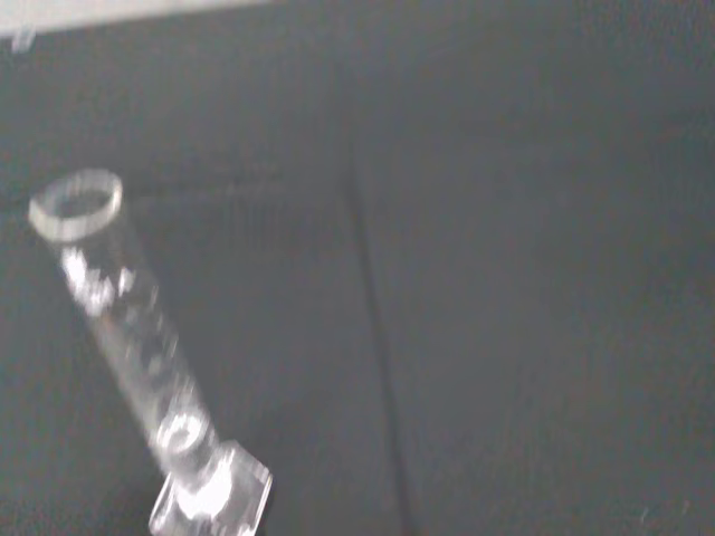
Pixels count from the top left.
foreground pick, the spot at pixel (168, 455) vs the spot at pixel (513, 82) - the spot at pixel (168, 455)
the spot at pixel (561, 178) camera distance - 22 in
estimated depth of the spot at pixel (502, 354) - 17 in
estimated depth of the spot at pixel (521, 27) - 29 in
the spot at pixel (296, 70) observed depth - 28 in
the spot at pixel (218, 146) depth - 24 in
